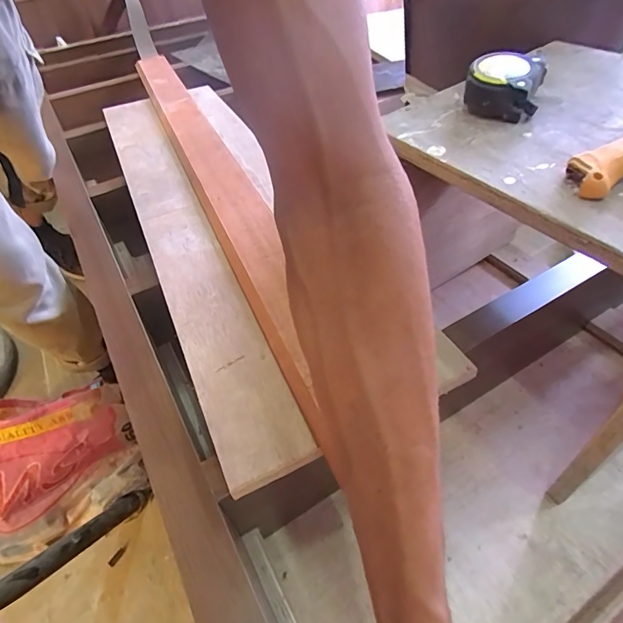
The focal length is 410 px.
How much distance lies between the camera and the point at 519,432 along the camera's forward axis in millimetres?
530

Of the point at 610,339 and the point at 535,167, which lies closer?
the point at 535,167

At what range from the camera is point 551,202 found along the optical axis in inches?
12.29

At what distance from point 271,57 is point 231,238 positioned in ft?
1.293

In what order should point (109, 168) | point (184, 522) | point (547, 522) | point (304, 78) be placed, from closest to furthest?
point (304, 78) < point (184, 522) < point (547, 522) < point (109, 168)

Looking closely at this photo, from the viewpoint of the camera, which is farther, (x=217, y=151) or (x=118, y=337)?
(x=217, y=151)

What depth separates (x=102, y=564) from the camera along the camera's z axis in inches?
25.34

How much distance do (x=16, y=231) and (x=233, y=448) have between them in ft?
1.144

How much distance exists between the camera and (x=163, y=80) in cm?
101.4

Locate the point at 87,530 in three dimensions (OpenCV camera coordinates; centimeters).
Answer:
(-32.5, 31.7, 59.7)

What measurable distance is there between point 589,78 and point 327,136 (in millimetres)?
439

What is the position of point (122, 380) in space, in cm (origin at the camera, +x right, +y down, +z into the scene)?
(-20.5, 7.5, 44.5)

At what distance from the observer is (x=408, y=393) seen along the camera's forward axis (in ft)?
0.621

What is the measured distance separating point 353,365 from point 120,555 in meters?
0.666

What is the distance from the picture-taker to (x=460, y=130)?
0.401 metres

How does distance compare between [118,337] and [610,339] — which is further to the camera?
[610,339]

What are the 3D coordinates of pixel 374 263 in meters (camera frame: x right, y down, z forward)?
(0.029, -0.022, 0.187)

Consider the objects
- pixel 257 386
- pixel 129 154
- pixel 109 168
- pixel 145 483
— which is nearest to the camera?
pixel 257 386

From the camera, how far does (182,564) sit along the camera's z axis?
0.317 meters

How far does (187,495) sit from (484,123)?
0.442m

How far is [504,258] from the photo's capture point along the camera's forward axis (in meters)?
0.727

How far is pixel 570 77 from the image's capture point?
45.7 cm

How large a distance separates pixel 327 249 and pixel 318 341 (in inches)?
1.76
